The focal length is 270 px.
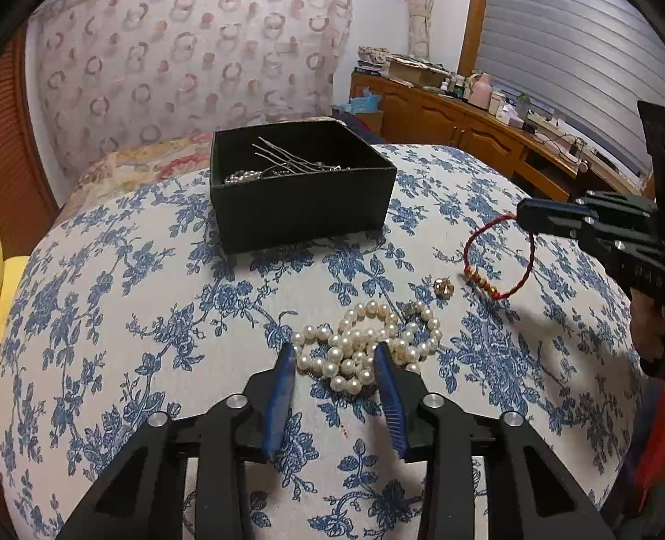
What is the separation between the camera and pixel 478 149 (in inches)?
46.95

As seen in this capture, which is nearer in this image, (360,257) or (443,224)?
(360,257)

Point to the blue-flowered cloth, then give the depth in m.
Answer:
[116,291], 0.154 m

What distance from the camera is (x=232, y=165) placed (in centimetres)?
25.2

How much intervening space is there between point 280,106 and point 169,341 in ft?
6.956

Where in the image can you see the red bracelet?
(499, 256)

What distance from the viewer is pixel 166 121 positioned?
1.426m

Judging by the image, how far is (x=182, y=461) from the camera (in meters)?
0.059

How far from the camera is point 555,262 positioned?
224 millimetres

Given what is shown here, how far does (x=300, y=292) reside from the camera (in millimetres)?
170

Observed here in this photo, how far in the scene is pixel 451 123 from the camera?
127.3 centimetres

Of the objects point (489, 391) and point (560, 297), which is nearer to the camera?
point (489, 391)

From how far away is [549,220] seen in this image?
0.397ft

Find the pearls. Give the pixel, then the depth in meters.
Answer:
(367, 342), 0.139 meters

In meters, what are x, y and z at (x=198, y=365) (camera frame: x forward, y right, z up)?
(0.128, -0.073, -0.051)

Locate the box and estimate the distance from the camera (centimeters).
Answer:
[301, 203], 17.7 centimeters

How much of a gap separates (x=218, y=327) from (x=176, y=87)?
198.2cm

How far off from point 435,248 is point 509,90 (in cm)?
187.4

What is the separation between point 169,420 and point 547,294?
0.278m

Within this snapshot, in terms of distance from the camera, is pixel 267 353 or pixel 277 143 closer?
pixel 267 353

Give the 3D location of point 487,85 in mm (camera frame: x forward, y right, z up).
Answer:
(1155, 922, 1129)
